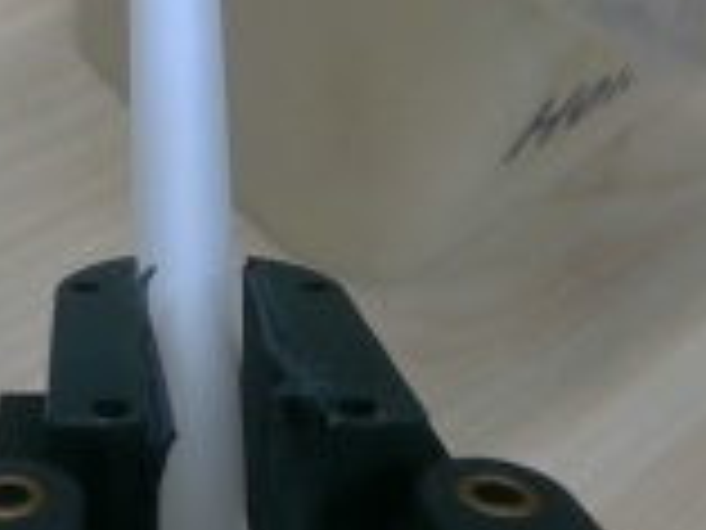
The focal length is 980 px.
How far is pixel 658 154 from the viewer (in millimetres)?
334

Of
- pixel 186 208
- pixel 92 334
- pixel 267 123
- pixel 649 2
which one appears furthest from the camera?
pixel 267 123

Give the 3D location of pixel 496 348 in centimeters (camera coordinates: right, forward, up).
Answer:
(3.5, 26.9, -2.2)

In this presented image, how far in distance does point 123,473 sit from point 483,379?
0.193 metres

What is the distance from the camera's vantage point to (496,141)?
0.238 m

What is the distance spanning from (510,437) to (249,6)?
0.122m

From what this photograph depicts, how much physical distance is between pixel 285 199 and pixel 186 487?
0.166m

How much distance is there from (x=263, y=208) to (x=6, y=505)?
0.651 ft

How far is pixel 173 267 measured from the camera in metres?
0.107

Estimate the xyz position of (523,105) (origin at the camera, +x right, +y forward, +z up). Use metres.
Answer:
(0.036, 0.232, 0.035)

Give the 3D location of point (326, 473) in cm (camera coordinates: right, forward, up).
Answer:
(-0.2, 7.9, -1.7)

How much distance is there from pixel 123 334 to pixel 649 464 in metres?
0.198

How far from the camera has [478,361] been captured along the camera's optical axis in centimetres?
26.4

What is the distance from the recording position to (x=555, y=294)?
286mm

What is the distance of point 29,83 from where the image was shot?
0.933 feet

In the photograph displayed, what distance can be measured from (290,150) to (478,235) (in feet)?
0.232

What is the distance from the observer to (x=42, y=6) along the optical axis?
307 mm

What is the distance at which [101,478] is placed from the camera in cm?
7.5

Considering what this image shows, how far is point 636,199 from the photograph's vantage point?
0.318m

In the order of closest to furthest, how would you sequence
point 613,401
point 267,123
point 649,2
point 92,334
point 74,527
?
point 74,527 < point 92,334 < point 649,2 < point 267,123 < point 613,401

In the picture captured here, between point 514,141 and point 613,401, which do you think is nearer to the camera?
point 514,141

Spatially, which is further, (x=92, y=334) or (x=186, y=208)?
(x=186, y=208)

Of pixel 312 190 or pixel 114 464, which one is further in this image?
pixel 312 190
